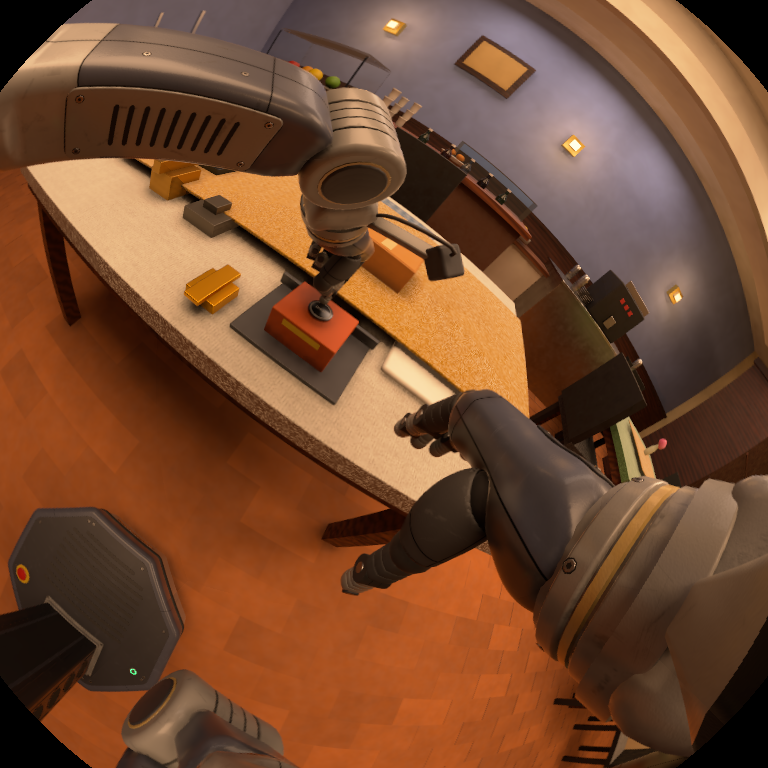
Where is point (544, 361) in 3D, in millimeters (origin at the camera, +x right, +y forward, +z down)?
(1417, 2297, -199)

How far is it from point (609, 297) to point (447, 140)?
2.329 meters

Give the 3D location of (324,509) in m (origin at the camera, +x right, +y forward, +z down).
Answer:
(-0.225, 1.015, 0.474)

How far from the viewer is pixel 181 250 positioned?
35.3 centimetres

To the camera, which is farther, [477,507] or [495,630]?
[495,630]

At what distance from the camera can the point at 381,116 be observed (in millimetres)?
119

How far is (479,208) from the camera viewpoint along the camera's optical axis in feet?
5.289

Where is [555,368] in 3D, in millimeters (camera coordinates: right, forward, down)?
(1539, 2297, -139)

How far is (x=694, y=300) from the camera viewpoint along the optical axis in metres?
2.226

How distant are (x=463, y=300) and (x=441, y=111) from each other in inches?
124.40

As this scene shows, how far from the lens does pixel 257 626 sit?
65.0 cm

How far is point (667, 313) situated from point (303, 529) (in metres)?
4.747

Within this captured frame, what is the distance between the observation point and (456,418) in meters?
0.127

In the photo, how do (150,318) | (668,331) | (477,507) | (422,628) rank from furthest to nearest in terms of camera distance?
(668,331) → (422,628) → (150,318) → (477,507)

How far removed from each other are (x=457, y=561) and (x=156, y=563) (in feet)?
4.073

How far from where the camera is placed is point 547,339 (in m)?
2.155

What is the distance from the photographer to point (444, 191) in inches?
51.11

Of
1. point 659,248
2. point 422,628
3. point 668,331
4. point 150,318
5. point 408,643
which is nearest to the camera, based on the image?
point 150,318

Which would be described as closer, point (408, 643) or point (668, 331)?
point (408, 643)

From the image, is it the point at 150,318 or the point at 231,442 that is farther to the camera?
the point at 231,442

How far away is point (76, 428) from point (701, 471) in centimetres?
461.4

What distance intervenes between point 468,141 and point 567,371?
266.3cm

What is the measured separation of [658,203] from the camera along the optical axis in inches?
71.48
